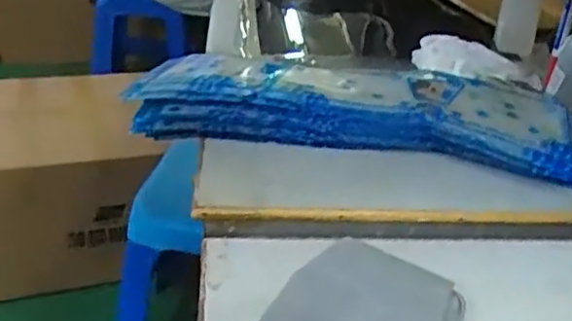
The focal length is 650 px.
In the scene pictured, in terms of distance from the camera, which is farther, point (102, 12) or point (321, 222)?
point (102, 12)

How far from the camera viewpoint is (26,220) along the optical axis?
5.067 ft

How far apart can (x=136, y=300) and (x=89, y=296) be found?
4.65 inches

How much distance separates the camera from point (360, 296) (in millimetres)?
490

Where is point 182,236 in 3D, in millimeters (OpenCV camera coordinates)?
(-190, 140, 1206)

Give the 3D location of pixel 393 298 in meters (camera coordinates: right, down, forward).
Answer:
(0.080, 0.103, 0.486)

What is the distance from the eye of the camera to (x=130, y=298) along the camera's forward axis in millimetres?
1699

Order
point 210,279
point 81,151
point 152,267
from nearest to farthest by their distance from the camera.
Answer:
point 210,279
point 81,151
point 152,267

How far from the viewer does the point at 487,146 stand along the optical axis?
661 mm

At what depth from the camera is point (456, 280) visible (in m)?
0.530

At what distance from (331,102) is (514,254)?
236 mm

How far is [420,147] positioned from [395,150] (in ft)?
0.093

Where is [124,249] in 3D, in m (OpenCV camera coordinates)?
(-0.387, 0.213, 1.579)

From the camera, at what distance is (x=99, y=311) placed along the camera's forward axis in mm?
1726

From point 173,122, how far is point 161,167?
0.594 metres

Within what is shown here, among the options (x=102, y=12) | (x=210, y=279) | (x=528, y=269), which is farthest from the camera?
(x=102, y=12)

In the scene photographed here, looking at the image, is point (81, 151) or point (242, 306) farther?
point (81, 151)

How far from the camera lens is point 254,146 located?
68.6 centimetres

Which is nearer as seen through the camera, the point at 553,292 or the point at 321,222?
the point at 553,292

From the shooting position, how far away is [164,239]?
121.7 centimetres

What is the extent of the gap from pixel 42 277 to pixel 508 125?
133.3 cm

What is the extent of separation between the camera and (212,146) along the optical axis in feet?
2.264

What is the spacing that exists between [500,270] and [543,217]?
0.355 feet
